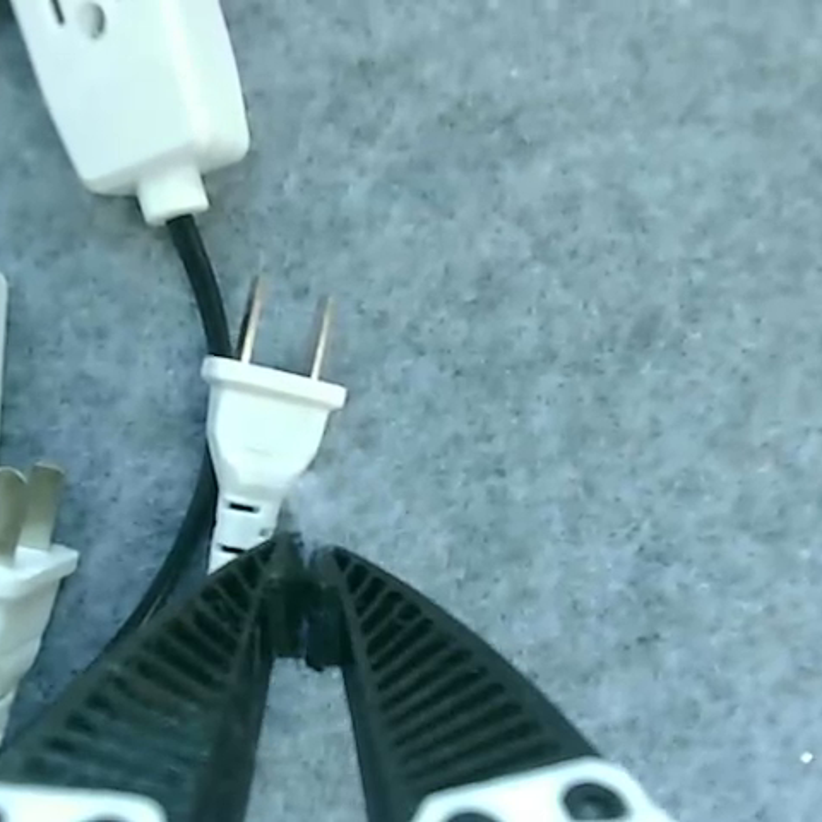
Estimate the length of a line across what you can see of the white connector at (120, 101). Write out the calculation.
Actual size ~ 3.2 cm
Edge pixels: (53, 120), (235, 70)
Apparent size = sqrt((235 - 53)**2 + (120 - 70)**2) = 189 px
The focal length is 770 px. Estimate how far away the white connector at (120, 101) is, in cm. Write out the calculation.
Depth = focal length * actual size / apparent size = 770 * 3.2 / 189 = 13.0 cm
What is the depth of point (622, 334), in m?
0.142
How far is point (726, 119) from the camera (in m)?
0.145
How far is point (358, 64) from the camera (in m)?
0.147
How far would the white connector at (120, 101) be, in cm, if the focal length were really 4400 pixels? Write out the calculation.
Depth = focal length * actual size / apparent size = 4400 * 3.2 / 189 = 74.5 cm
